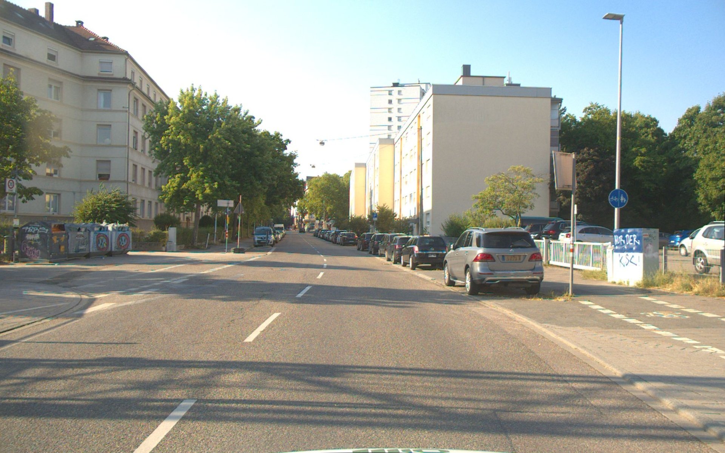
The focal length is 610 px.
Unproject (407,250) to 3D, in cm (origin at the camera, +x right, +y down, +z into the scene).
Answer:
(185, 122, 2890)

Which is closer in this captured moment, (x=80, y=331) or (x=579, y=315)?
(x=80, y=331)

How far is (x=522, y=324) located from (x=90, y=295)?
33.3 feet

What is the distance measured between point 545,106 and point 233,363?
202 feet

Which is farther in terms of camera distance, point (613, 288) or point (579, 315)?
point (613, 288)

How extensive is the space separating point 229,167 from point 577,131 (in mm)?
42300

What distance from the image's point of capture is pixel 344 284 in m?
18.4

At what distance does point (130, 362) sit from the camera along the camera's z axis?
7.05 metres

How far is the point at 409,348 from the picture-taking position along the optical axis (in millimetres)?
8150

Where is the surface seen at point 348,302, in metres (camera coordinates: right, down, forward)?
(-0.45, 1.71, 13.64)

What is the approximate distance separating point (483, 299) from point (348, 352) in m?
8.20

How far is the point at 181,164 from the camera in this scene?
43.8 metres

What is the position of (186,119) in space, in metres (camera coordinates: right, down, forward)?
(-12.55, -6.79, 42.12)

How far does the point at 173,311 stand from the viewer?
11528mm

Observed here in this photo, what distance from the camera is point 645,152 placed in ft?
203

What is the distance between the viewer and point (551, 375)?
6680mm

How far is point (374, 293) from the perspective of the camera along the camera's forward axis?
15829 millimetres

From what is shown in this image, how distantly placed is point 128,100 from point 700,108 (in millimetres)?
60347

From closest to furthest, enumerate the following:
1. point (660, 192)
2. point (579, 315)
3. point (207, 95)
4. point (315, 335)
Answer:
point (315, 335), point (579, 315), point (207, 95), point (660, 192)

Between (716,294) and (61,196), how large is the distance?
5057 centimetres

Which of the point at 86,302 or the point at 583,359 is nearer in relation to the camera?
the point at 583,359

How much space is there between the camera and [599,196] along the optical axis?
67598 mm

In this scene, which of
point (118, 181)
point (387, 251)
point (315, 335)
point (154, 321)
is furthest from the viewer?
point (118, 181)
